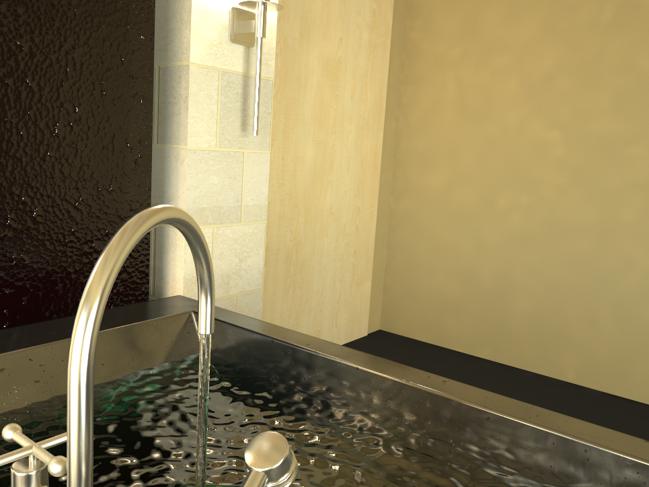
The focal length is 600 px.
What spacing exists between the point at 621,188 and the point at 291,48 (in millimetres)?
1931

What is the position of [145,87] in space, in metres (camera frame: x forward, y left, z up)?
(2.09, 0.63, 0.55)

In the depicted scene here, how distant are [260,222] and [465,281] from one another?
68.3 inches

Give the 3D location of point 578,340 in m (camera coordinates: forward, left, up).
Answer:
(3.45, -1.47, -0.56)

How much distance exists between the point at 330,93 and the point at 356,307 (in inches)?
55.9

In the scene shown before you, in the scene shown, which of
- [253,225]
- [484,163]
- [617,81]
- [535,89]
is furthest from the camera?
[484,163]

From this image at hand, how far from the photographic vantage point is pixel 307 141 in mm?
3311

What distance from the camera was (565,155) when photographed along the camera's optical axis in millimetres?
3399

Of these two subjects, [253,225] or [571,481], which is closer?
[571,481]

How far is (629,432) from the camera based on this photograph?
2.90 m

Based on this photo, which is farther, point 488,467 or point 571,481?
point 488,467

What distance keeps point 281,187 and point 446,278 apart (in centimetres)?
137

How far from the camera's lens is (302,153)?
3.30 m

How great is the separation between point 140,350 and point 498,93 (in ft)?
9.11

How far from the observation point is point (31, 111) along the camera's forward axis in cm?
179

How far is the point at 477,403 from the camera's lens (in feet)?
4.22

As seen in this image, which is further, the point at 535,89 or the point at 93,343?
the point at 535,89

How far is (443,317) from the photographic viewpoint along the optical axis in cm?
397

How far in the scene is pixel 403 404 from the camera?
139cm

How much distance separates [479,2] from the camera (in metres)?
3.63

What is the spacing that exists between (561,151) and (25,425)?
120 inches

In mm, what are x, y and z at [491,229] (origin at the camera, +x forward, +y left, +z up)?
(3710, -1040, 90)

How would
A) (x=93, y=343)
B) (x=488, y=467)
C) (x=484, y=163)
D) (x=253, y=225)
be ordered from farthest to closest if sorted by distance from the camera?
(x=484, y=163)
(x=253, y=225)
(x=488, y=467)
(x=93, y=343)
